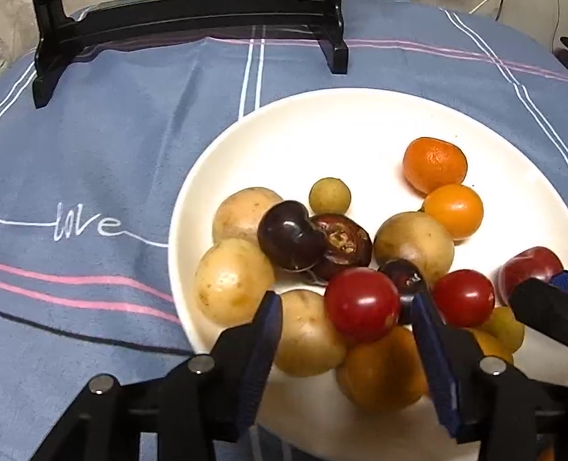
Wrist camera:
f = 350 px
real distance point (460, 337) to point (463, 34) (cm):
48.8
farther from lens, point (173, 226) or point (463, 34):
point (463, 34)
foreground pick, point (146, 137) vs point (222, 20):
point (146, 137)
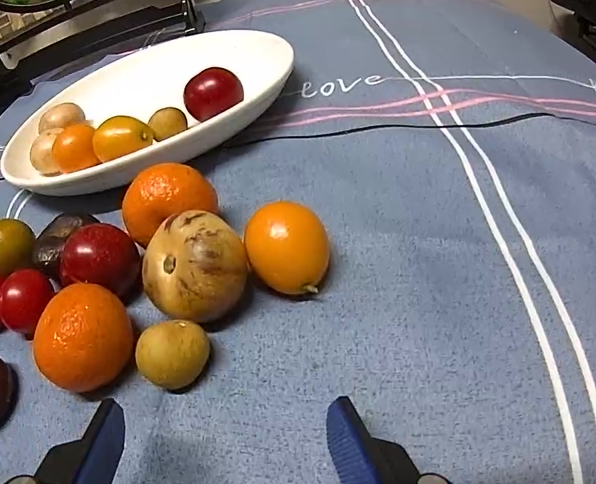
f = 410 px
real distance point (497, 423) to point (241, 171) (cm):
18.7
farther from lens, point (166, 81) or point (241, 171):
point (166, 81)
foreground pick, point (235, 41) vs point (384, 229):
point (384, 229)
